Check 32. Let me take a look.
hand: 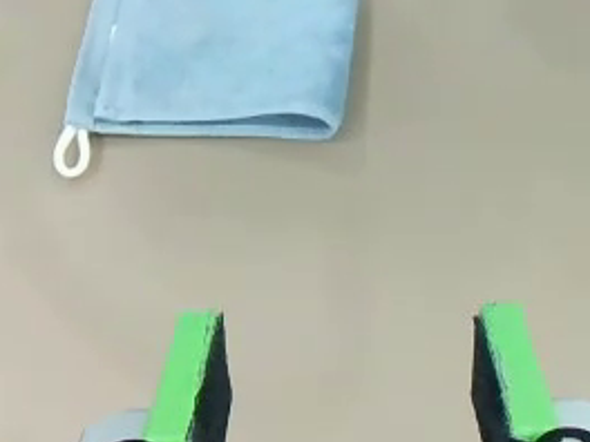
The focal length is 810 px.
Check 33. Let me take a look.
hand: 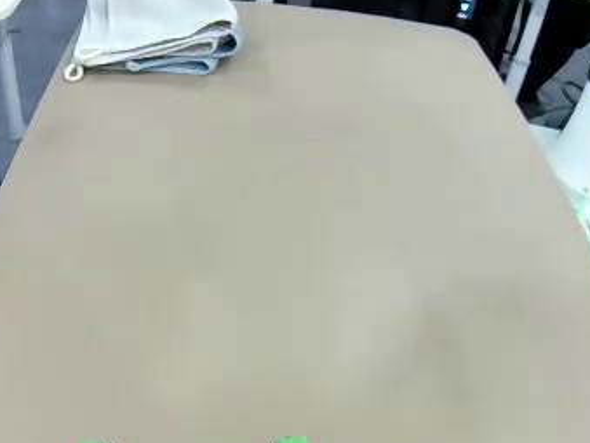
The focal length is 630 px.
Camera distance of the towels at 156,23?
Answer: ~765 mm
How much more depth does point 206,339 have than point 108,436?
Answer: ~74 mm
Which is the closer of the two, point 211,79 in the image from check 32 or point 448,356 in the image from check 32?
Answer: point 448,356 in the image from check 32
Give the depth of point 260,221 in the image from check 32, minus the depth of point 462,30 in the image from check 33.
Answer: -2368 mm
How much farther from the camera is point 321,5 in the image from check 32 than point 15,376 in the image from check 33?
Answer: 127 mm
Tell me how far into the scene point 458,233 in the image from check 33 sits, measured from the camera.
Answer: ~602 mm
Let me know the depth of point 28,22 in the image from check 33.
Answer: ~2811 mm
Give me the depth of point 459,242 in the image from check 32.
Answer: ~461 mm
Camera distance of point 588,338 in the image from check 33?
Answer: ~526 mm
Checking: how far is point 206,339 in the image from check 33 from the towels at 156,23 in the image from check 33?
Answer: ~471 mm
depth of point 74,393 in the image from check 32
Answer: ~436 mm
